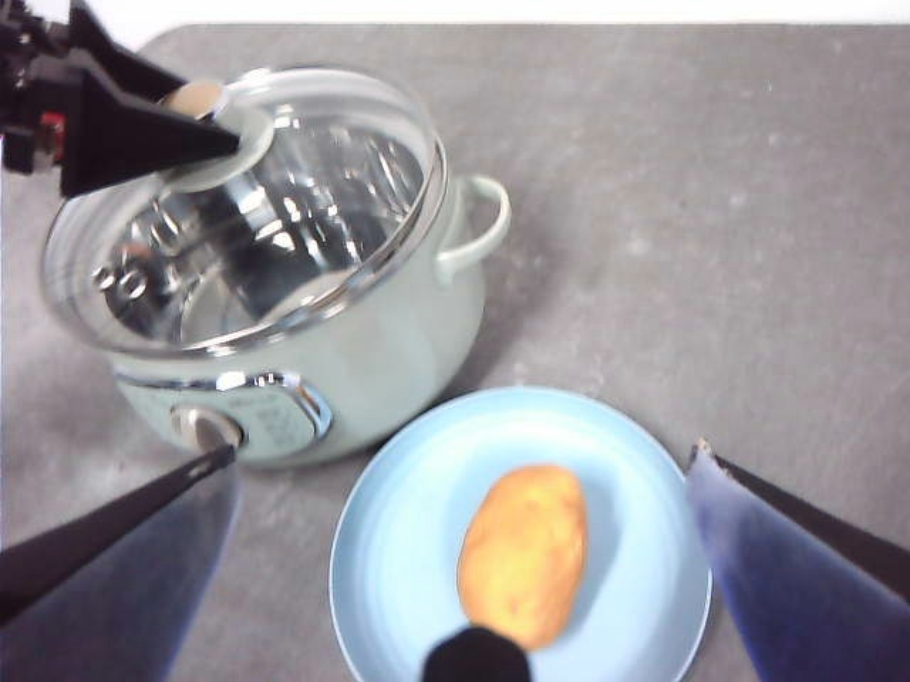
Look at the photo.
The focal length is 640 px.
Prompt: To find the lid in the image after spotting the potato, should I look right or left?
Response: left

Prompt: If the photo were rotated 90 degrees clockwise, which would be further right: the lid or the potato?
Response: the lid

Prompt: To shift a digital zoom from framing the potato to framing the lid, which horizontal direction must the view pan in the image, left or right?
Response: left

